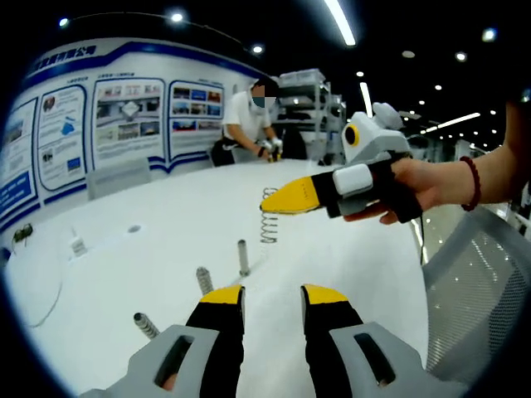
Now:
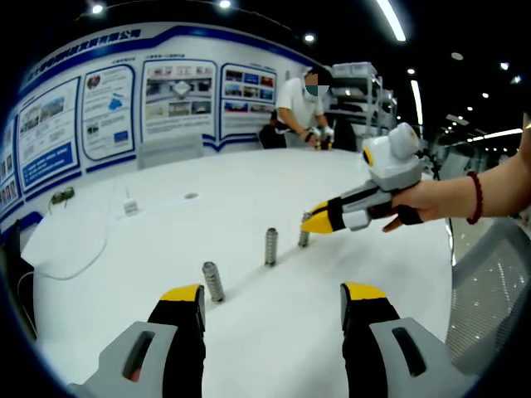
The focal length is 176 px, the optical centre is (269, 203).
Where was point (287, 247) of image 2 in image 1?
[230, 279]
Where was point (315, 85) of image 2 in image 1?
[262, 97]
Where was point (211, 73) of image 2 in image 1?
[160, 91]
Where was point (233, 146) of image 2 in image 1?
[183, 166]
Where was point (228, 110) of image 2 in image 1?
[176, 130]
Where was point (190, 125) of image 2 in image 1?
[139, 148]
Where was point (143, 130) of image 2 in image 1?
[95, 156]
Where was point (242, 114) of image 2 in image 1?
[190, 132]
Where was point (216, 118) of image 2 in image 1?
[164, 138]
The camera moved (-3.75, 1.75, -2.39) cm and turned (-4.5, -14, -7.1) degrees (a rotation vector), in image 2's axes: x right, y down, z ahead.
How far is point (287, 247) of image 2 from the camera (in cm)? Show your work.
Match in image 1: (230, 279)
Lens distortion: too large to triangulate
Depth by eye ~ 27.3 cm
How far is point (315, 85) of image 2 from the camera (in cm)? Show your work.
Match in image 1: (262, 97)
Lens distortion: too large to triangulate
Depth by eye ~ 117.6 cm
